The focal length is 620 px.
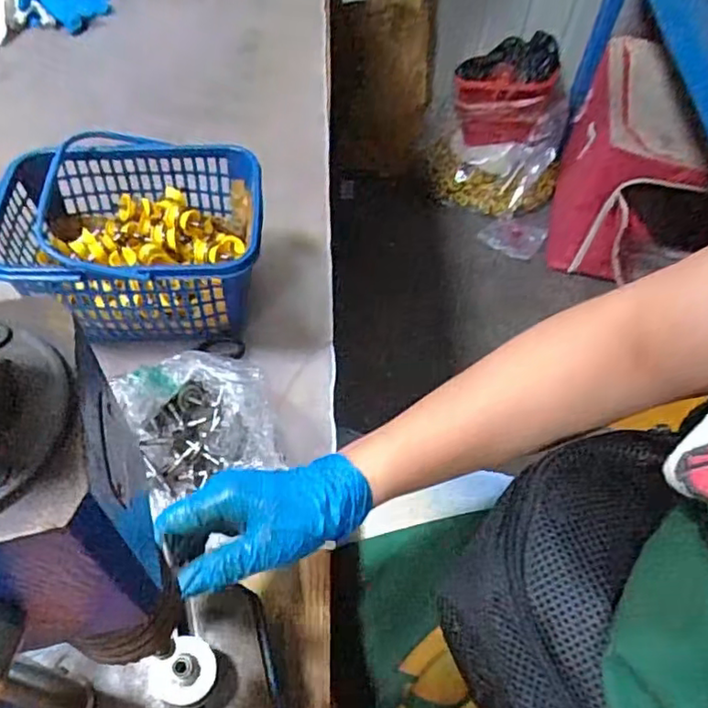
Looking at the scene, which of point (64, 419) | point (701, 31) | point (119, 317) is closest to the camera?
point (64, 419)

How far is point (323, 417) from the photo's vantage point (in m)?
0.580

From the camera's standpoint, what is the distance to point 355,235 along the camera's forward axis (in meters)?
1.615

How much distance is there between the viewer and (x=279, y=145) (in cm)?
87.4

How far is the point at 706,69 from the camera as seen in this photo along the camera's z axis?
1.296 meters

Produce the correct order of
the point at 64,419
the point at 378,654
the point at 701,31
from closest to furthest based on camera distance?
the point at 64,419 → the point at 378,654 → the point at 701,31

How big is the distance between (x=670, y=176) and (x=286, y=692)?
1310 mm

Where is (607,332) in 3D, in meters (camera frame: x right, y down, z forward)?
(0.143, -0.008, 0.378)

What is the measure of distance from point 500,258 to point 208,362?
1.192 metres

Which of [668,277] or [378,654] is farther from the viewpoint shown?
[378,654]

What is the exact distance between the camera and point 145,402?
0.494 meters

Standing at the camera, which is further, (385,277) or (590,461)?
(385,277)

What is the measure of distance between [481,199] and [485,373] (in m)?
1.339

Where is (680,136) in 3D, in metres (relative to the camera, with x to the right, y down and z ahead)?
(0.632, -0.412, 1.383)

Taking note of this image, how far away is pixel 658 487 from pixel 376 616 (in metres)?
0.254

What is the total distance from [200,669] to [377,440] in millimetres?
186

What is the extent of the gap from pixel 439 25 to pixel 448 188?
1.138 feet

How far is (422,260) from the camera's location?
1.624 m

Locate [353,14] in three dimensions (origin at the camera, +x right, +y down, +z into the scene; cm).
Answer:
(-1.4, -65.8, 135.3)

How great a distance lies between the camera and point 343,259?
5.222 feet

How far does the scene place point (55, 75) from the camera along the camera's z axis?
86.5cm

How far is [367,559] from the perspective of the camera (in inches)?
21.00

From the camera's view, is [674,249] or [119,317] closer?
[119,317]
